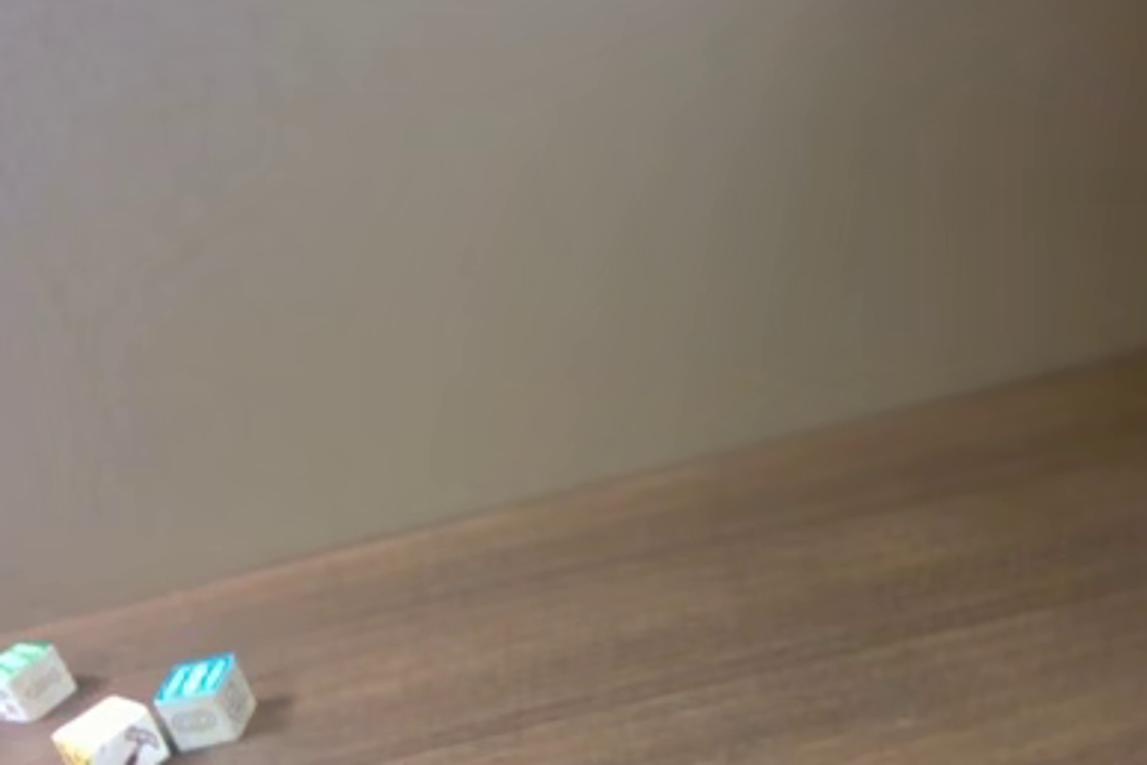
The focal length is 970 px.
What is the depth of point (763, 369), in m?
0.64
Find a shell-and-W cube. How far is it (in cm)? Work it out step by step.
Position in the image: (203, 701)
Edge pixels: (195, 663), (215, 743)
Size in the image = √((215 - 195)² + (743 - 663)²) = 82 px
Actual size ≈ 3.9 cm
Distance from the camera = focal length · actual size / size in the image = 970 · 3.9 / 82 = 46.1 cm
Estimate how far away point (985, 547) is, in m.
0.48
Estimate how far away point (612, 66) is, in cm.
54.9
